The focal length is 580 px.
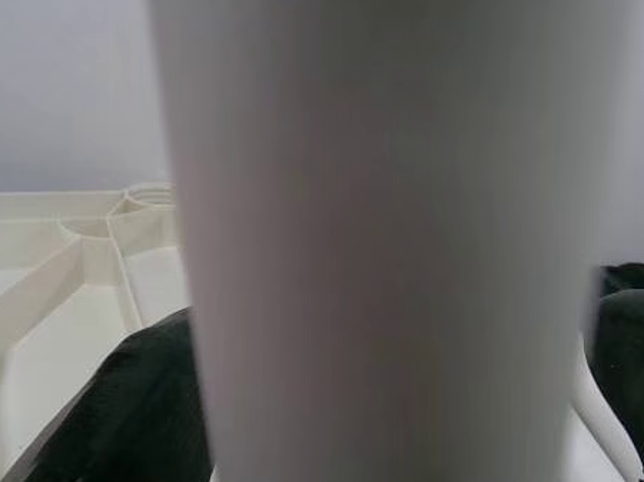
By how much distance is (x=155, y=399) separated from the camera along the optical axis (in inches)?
2.71

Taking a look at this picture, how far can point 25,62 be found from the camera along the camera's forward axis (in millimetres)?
452

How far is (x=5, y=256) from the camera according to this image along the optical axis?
0.38 meters

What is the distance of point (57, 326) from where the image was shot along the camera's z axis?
1.038 feet

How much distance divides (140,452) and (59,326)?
279 millimetres

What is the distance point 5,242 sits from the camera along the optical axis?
38.9 cm

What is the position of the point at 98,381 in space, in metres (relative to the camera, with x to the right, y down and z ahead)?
(-0.027, 0.017, 0.072)

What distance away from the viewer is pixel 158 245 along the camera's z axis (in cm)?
40.6

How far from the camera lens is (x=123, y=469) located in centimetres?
6.2

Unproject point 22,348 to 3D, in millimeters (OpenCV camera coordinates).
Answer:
(-146, 53, 296)

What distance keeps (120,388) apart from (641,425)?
68 millimetres

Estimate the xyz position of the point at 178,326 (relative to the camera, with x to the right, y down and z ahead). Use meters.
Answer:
(-0.019, 0.012, 0.080)

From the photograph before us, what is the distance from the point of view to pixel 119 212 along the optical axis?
0.43 meters

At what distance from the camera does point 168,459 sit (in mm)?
67
